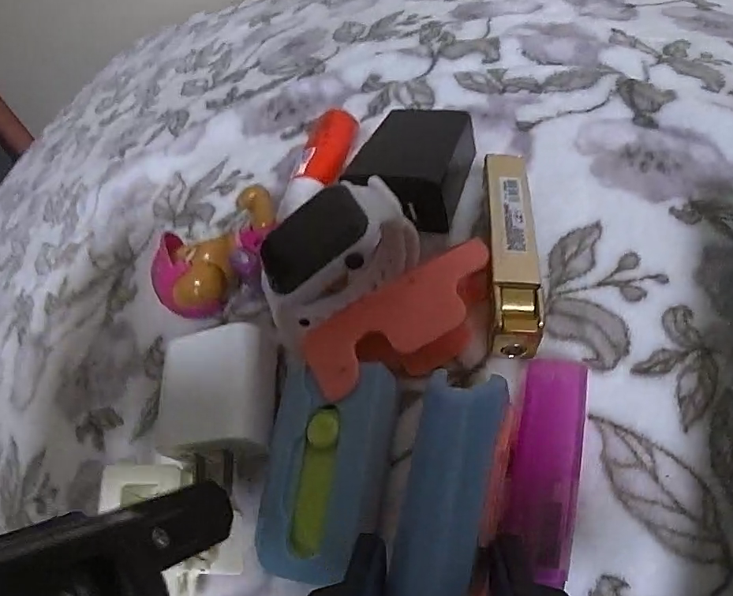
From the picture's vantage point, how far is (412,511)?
0.10 meters

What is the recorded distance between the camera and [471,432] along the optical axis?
4.27 inches

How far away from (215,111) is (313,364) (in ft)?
0.88

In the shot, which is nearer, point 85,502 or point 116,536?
point 116,536

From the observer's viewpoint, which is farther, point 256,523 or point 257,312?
point 257,312

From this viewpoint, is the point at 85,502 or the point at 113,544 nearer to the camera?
the point at 113,544

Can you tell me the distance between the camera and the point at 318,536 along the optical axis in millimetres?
128

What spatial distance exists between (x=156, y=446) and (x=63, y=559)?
0.10m

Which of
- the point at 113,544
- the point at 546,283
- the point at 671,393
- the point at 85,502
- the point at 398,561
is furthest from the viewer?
the point at 85,502

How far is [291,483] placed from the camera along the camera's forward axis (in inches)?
5.48

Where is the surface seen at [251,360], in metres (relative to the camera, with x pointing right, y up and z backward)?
(-0.039, -0.020, -0.162)

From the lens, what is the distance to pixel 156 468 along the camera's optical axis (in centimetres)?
15.1

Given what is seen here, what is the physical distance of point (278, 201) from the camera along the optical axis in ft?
0.80

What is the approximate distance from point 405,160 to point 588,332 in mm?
93

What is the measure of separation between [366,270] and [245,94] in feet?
0.84

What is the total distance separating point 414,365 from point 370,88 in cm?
19.0

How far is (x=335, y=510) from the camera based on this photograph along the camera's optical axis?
0.13m

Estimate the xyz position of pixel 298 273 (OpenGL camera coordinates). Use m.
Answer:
(-0.020, 0.008, -0.147)

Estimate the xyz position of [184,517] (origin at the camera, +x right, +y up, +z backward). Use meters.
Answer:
(-0.045, -0.049, -0.103)

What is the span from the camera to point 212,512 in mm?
113

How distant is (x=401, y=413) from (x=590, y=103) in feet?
0.59

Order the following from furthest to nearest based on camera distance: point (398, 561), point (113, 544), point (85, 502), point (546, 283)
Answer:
point (85, 502), point (546, 283), point (398, 561), point (113, 544)

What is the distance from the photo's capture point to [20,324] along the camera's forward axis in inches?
11.69
